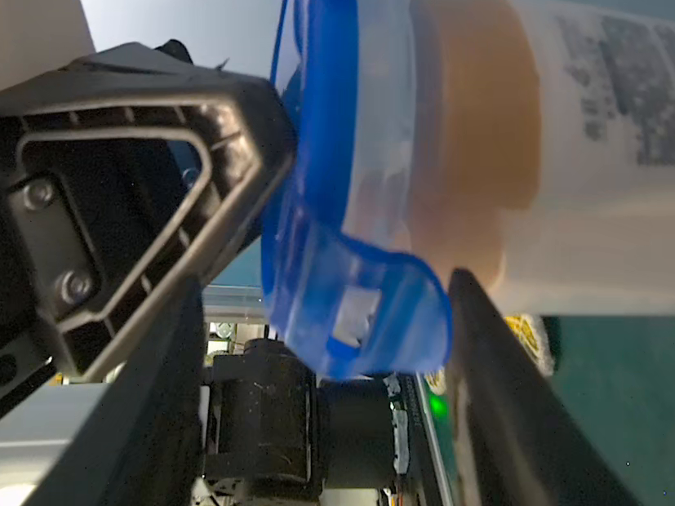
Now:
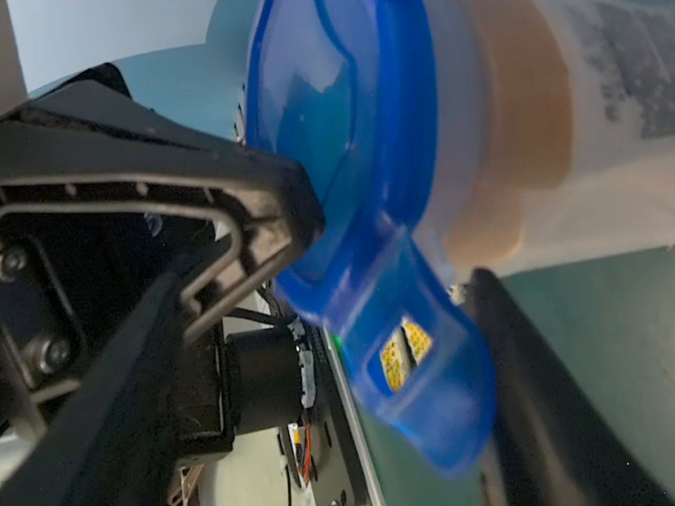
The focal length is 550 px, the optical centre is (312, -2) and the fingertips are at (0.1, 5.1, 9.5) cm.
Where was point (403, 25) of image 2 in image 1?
[332, 23]
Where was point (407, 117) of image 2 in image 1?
[328, 114]
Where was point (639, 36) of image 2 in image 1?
[652, 52]
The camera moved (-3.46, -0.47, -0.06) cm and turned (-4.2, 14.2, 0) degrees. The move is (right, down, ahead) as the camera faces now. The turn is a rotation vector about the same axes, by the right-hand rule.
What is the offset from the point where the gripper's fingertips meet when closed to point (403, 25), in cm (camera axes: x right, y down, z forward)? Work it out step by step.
In image 1: (332, 23)
Lens distortion: small
Without the rotation = (332, 23) rotated by (4.2, -14.2, 0) degrees = (194, -17)
Shift in x = 194 - 403 = -209 px
Pixels from centre = 194 - 312 = -118 px
Depth = (focal length * move right - pixels from centre * move ahead) / shift = (550 * (-3.46) - (-118) * (-0.06)) / (-209) = (-1903 - 7.08) / (-209) = -1910.08 / (-209) = 9.1 cm
Right of the camera = (x - centre x) * depth / focal length = (403 - 312) * 9.1 / 550 = 1.5 cm
Down from the camera = (y - centre y) * depth / focal length = (25 - (-2)) * 9.1 / 550 = 0.4 cm
From the fingertips = (right, down, depth) - fingertips = (1.5, 0.4, 9.1) - (0.1, 5.1, 9.5) = (1.4, -4.7, -0.4) cm
Between the fingers? no
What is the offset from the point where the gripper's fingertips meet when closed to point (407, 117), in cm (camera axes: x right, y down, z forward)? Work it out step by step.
In image 1: (328, 114)
Lens distortion: small
Without the rotation = (328, 114) rotated by (4.2, -14.2, 0) degrees = (190, 75)
Shift in x = 190 - 407 = -217 px
Pixels from centre = 190 - 312 = -122 px
Depth = (focal length * move right - pixels from centre * move ahead) / shift = (550 * (-3.46) - (-122) * (-0.06)) / (-217) = (-1903 - 7.32) / (-217) = -1910.32 / (-217) = 8.8 cm
Right of the camera = (x - centre x) * depth / focal length = (407 - 312) * 8.8 / 550 = 1.5 cm
Down from the camera = (y - centre y) * depth / focal length = (117 - (-2)) * 8.8 / 550 = 1.9 cm
From the fingertips = (right, down, depth) - fingertips = (1.5, 1.9, 8.8) - (0.1, 5.1, 9.5) = (1.4, -3.2, -0.7) cm
Between the fingers? no
